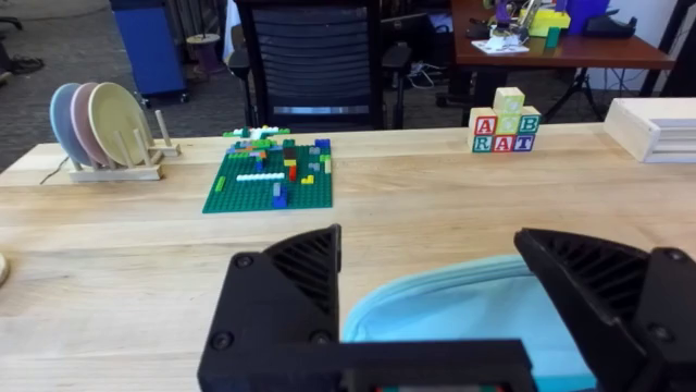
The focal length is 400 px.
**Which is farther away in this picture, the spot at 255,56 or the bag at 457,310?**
Checking the spot at 255,56 against the bag at 457,310, the farther from the camera turns out to be the spot at 255,56.

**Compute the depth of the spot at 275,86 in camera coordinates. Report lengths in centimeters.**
In camera coordinates, the spot at 275,86 has a depth of 144.5 cm.

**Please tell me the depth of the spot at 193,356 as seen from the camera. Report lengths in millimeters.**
The camera sees the spot at 193,356 at a depth of 332 mm.

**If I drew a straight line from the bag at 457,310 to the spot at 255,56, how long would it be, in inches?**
The actual distance between the bag at 457,310 and the spot at 255,56 is close to 50.4 in.

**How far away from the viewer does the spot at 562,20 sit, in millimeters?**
The range from the camera to the spot at 562,20 is 1461 mm.

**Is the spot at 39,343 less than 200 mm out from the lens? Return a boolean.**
False

